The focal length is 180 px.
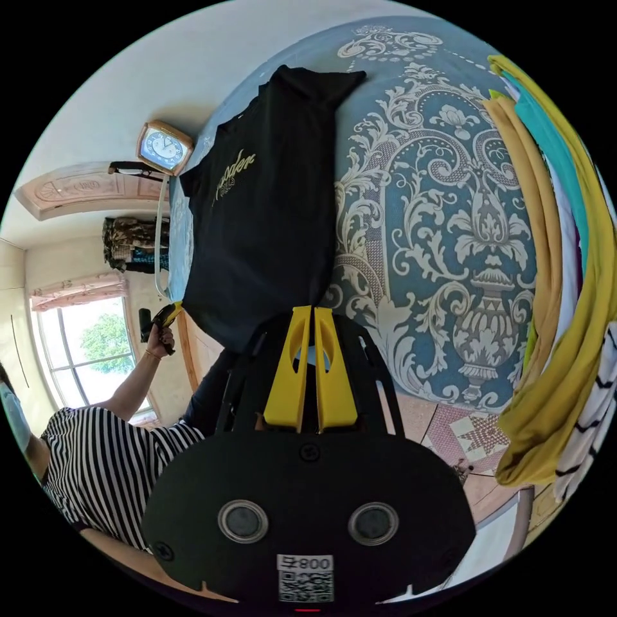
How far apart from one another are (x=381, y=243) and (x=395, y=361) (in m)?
0.132

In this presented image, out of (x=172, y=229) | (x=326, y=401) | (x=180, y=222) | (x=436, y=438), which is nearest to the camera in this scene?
(x=326, y=401)

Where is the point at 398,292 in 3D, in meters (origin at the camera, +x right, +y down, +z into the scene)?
(0.092, -0.023, 0.177)

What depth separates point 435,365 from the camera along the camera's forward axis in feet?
0.516

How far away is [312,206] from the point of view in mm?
209

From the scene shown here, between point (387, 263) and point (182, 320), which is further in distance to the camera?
point (182, 320)

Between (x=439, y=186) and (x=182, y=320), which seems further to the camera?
(x=182, y=320)

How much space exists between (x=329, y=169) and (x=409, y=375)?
0.278m

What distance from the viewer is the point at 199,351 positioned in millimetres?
2674

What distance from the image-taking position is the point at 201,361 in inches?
106.33

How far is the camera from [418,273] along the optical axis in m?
0.161

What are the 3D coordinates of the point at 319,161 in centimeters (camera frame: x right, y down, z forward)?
(1.1, -20.6, 19.3)

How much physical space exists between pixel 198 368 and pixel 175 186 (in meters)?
3.083

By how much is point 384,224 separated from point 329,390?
184mm

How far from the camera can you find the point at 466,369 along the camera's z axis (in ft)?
0.445

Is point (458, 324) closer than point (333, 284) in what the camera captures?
Yes

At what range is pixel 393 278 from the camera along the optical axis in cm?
17.9

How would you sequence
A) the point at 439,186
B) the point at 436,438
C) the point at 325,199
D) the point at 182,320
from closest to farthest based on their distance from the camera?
1. the point at 439,186
2. the point at 325,199
3. the point at 436,438
4. the point at 182,320

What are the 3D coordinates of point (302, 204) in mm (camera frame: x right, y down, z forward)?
(-12, -144, 211)

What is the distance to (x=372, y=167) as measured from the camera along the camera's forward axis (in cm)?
16.9

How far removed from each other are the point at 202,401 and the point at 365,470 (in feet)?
1.682

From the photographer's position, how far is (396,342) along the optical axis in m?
0.183

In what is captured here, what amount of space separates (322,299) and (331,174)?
0.572 feet
